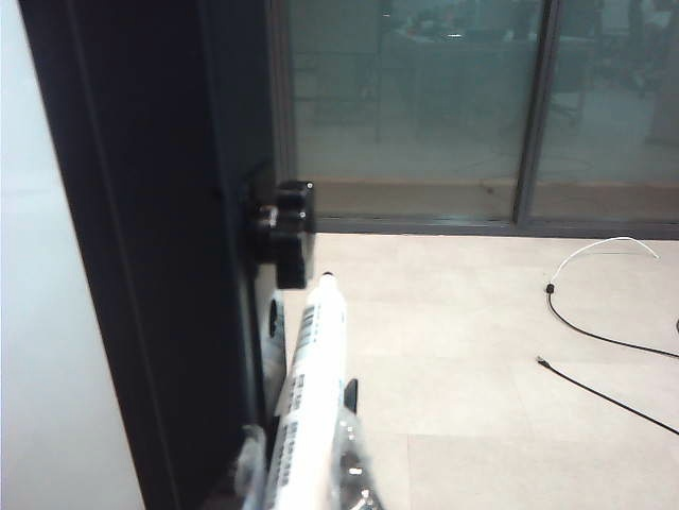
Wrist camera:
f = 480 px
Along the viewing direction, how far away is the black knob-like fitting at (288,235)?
Approx. 0.091 m

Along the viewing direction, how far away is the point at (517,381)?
Approx. 1.347 m

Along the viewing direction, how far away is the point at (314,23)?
Approx. 1.796 m

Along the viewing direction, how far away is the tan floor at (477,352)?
Approx. 1.466 m

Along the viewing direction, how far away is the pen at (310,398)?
Approx. 0.113 m

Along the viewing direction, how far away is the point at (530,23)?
Approx. 1.781 m

